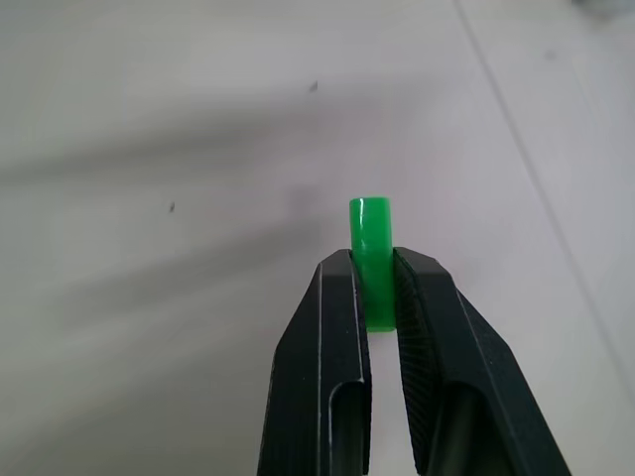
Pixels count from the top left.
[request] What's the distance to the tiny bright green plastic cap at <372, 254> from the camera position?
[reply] It's 9.2 cm away.
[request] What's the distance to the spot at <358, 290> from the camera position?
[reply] It's 7.7 cm away.
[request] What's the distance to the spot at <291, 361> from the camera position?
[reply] It's 6.4 cm away.
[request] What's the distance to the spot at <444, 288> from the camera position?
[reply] It's 7.4 cm away.
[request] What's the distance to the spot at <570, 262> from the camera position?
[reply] It's 22.0 cm away.
